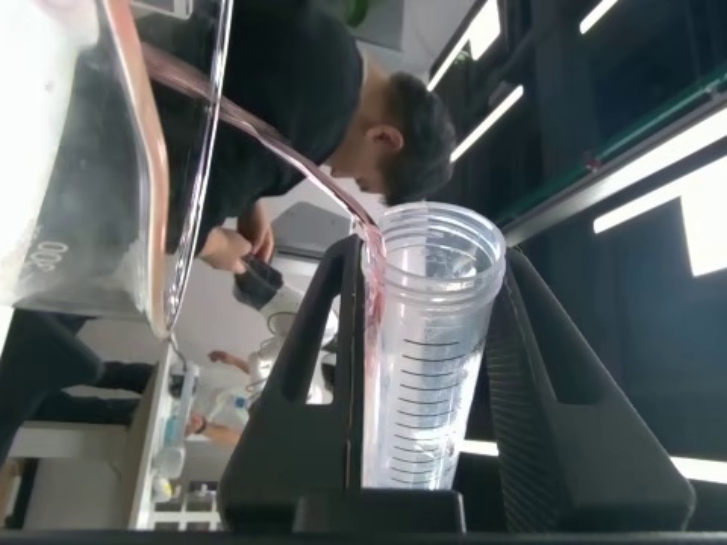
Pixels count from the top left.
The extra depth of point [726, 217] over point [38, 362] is 2.15 metres.
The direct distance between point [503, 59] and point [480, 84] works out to 0.36 metres.
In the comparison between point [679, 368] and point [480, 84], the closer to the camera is point [679, 368].
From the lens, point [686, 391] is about 3.08 metres away.
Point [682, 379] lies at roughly 3.10 metres from the camera.
